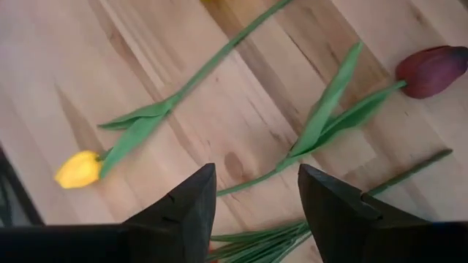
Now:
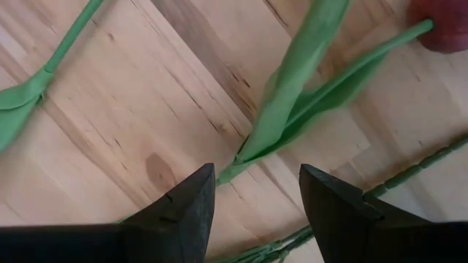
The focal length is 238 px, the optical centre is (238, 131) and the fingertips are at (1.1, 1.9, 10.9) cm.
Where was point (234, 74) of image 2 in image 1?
[289, 104]
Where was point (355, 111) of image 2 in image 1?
[366, 132]
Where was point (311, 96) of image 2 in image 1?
[335, 119]
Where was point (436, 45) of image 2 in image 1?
[412, 94]
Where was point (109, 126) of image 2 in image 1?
[205, 131]
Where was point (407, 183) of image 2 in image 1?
[402, 182]
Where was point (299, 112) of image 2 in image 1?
[327, 128]
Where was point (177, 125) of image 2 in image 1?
[249, 133]
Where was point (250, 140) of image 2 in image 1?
[296, 145]
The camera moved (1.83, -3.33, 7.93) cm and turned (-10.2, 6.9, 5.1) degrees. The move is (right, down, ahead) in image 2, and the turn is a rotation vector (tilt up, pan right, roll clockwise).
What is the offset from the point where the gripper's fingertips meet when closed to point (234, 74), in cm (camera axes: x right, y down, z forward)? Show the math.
In image 1: (289, 104)
Lens distortion: small
Corrected for the turn = (289, 104) rotated by (10.2, -6.9, -5.1) degrees = (256, 57)
Parallax in x = 256 - 234 = 22 px
Pixels from centre = 256 - 238 = 18 px
Depth = (focal length * move right - pixels from centre * move ahead) / parallax = (238 * 1.83 - 18 * 7.93) / 22 = (435.54 - 142.74) / 22 = 292.8 / 22 = 13.3 cm
Right of the camera = (x - centre x) * depth / focal length = (234 - 238) * 13.3 / 238 = -0.2 cm
Down from the camera = (y - centre y) * depth / focal length = (74 - 131) * 13.3 / 238 = -3.2 cm
Offset = (right, down, depth) - fingertips = (-0.2, -3.2, 13.3) - (1.1, 1.9, 10.9) = (-1.3, -5.1, 2.4) cm
Is that point where the fingertips would close? no
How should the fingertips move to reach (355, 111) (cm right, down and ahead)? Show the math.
In image 1: (366, 132)
Lens distortion: small
Corrected for the turn = (366, 132) rotated by (10.2, -6.9, -5.1) degrees = (331, 81)
Parallax in y = 81 - 111 = -30 px
Pixels from centre = 81 - 131 = -50 px
Depth = (focal length * move down - pixels from centre * move ahead) / parallax = (238 * (-3.33) - (-50) * 7.93) / (-30) = (-792.54 - (-396.5)) / (-30) = -396.04 / (-30) = 13.2 cm
Right of the camera = (x - centre x) * depth / focal length = (355 - 238) * 13.2 / 238 = 6.5 cm
Down from the camera = (y - centre y) * depth / focal length = (111 - 131) * 13.2 / 238 = -1.1 cm
Offset = (right, down, depth) - fingertips = (6.5, -1.1, 13.2) - (1.1, 1.9, 10.9) = (5.4, -3.0, 2.3) cm
Is that point where the fingertips would close? no
